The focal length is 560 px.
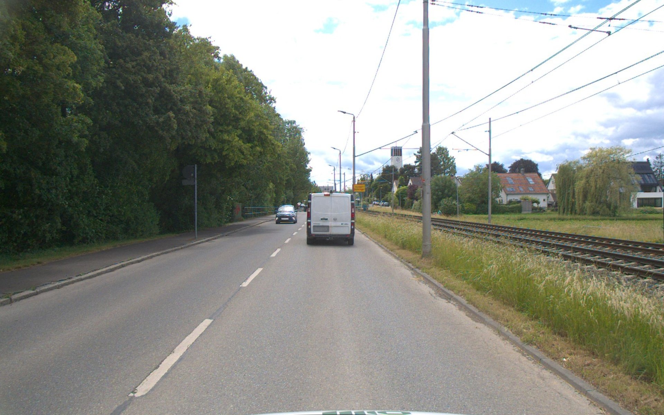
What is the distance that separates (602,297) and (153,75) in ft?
58.5

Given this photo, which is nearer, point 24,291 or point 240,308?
point 240,308

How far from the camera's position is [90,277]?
12392mm

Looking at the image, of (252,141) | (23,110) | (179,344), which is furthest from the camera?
(252,141)

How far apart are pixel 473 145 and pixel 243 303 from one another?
134 feet

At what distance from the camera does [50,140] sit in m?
15.2

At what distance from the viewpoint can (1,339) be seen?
6730 mm

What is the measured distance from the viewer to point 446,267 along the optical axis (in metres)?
13.0

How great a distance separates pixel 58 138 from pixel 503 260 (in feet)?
40.0

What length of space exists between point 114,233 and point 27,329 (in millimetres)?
16821

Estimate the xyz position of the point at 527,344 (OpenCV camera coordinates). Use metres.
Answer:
(2.13, 1.51, 6.26)

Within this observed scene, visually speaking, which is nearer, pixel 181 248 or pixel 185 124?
pixel 181 248

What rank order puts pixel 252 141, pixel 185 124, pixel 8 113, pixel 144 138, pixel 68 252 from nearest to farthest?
pixel 8 113
pixel 68 252
pixel 185 124
pixel 144 138
pixel 252 141

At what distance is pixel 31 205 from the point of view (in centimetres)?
1792

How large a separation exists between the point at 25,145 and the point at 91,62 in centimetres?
273

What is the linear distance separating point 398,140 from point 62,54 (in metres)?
36.4

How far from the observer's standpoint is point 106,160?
22.5 m

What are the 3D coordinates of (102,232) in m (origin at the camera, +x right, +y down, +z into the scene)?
(-9.29, 1.05, 22.04)

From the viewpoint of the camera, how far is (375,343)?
6377mm

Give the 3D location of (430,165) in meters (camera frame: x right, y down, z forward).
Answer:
(2.38, -0.93, 14.31)

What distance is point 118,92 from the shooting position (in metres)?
18.9

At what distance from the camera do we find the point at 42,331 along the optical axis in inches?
279

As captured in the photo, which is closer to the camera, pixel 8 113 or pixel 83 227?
pixel 8 113
